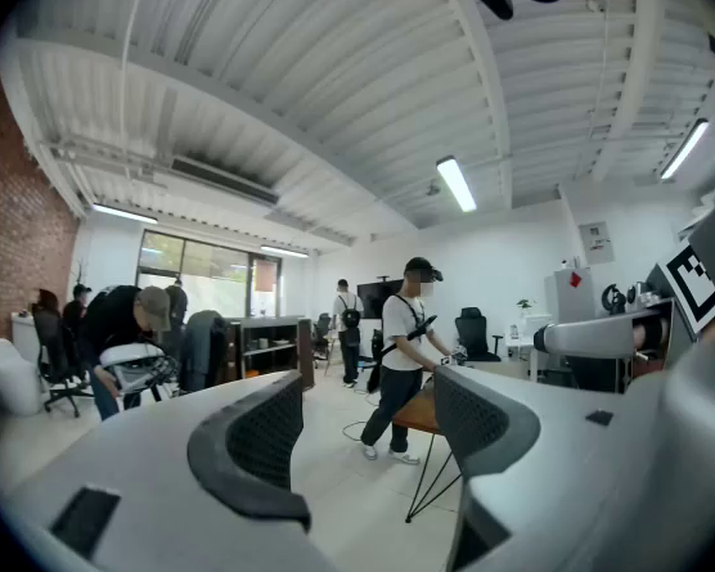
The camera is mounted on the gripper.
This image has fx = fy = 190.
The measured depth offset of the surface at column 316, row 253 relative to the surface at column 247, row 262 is 0.89 m.
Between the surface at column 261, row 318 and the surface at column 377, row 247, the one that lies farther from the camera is the surface at column 377, row 247.
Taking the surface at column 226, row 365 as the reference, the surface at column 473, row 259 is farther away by 1.83 m.
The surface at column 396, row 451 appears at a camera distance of 1.33 m.
